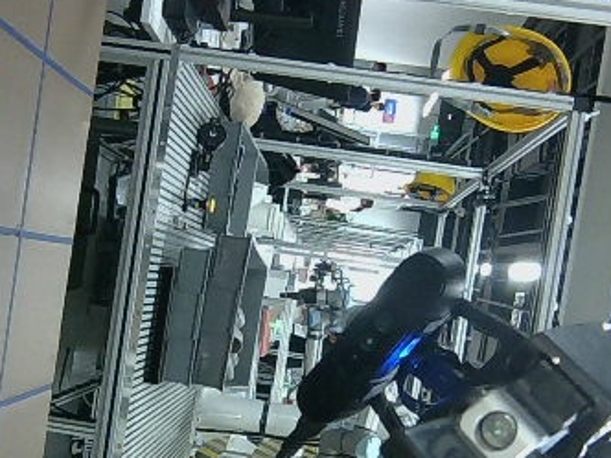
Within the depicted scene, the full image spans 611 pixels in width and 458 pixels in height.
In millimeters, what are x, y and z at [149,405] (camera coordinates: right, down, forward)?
(-409, 464, 2195)

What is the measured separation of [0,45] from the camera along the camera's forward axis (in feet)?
3.34

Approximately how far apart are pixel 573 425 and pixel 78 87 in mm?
1150

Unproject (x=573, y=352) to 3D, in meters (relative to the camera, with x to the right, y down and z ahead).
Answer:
(0.089, 0.041, 0.288)

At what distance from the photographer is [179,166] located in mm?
2207

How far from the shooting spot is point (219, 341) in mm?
2191

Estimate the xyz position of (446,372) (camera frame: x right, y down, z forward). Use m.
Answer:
(0.055, 0.056, 0.333)

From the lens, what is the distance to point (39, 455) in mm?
1346

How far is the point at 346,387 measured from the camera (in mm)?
346

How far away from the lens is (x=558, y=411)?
274 millimetres

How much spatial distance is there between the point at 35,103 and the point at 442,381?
0.94 m

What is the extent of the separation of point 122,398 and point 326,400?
1.66m

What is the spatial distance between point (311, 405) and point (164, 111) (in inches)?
67.62

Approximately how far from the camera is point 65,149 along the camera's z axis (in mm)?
1291

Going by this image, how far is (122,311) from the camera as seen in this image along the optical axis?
6.347 ft

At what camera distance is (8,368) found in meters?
1.16
